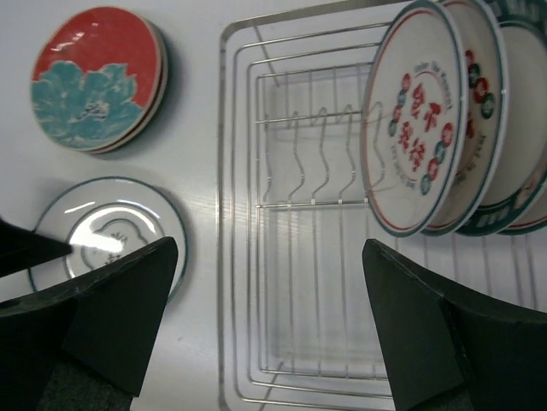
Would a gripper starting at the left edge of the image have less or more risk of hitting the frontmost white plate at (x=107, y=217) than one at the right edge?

more

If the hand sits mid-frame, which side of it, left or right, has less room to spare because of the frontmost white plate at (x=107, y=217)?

left

